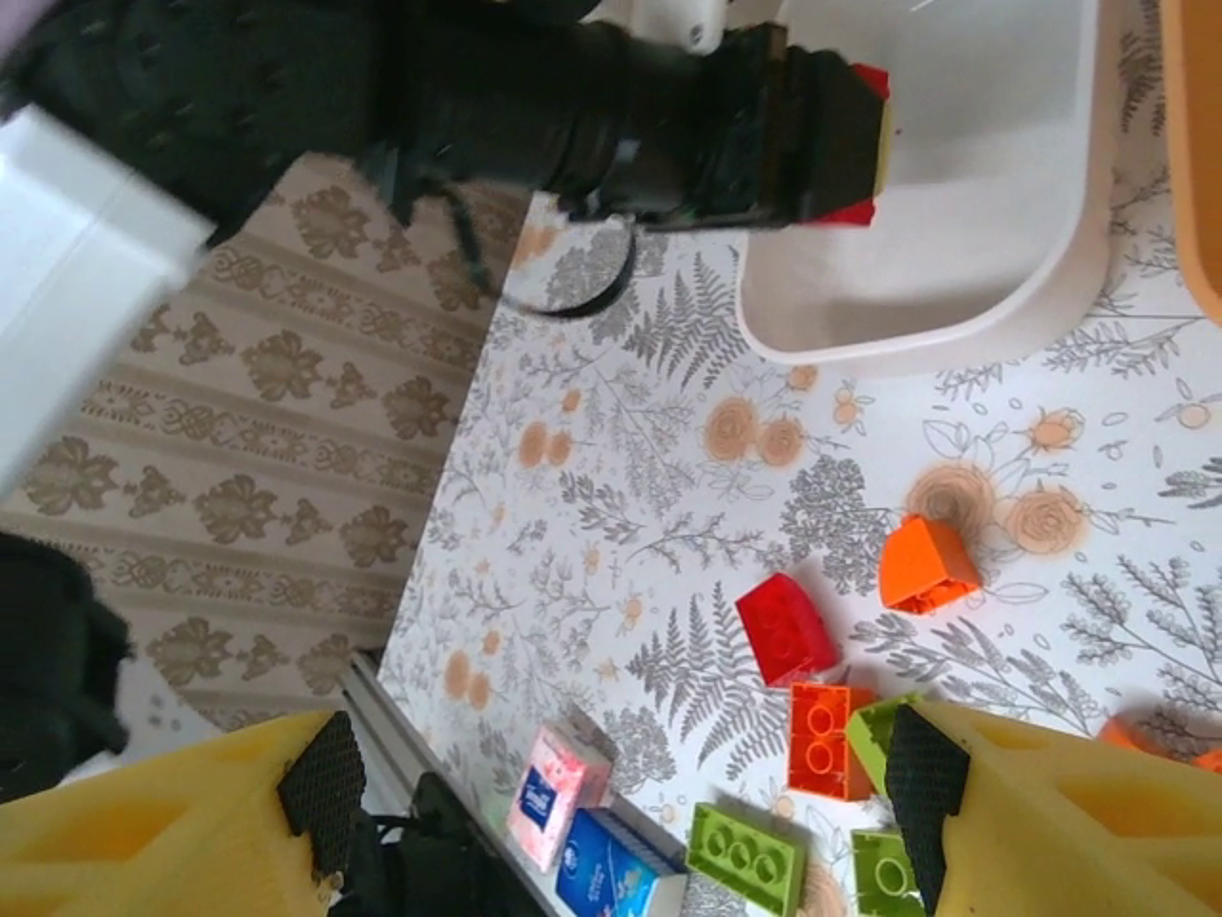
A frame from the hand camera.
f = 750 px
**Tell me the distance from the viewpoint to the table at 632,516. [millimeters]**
502 mm

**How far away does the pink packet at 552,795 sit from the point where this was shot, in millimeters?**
452 mm

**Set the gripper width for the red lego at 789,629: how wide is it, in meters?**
0.038 m

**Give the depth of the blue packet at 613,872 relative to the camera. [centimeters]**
40.0 cm

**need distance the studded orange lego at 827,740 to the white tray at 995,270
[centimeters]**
22.9 cm

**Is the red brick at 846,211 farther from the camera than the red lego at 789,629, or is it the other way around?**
the red lego

